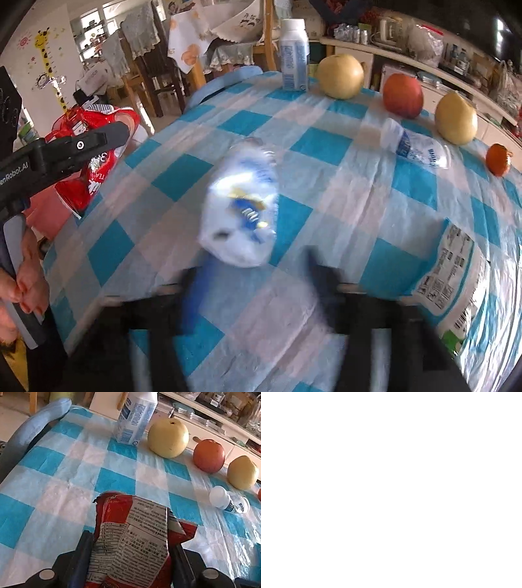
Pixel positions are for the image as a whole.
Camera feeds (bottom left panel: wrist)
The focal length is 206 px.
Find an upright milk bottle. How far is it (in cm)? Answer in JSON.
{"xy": [137, 412], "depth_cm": 35.0}
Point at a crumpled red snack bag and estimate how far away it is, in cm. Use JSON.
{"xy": [132, 566], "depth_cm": 9.3}
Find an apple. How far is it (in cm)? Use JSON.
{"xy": [208, 457], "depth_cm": 41.5}
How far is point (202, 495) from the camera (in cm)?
35.7
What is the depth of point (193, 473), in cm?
41.1
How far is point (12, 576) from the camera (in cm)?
13.8
